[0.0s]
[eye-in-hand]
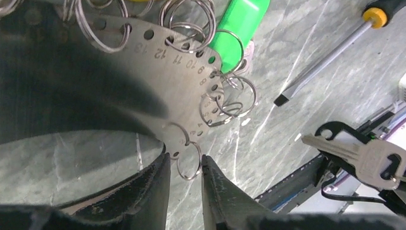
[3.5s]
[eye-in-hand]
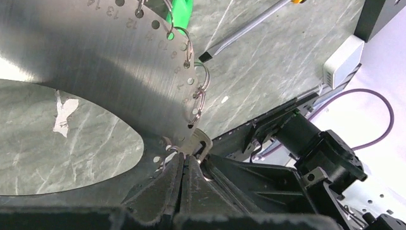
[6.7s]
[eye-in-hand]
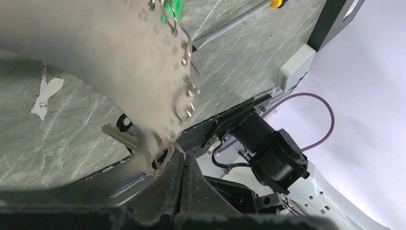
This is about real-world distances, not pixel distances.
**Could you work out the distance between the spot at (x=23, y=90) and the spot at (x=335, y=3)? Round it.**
0.42 metres

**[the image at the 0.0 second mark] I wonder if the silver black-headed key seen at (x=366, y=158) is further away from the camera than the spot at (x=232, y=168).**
nope

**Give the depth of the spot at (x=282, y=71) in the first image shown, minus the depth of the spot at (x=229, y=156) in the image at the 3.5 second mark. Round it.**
-0.24 metres

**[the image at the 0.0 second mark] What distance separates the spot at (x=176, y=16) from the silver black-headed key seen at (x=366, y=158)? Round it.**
0.12 metres

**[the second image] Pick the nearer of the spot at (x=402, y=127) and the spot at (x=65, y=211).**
the spot at (x=65, y=211)

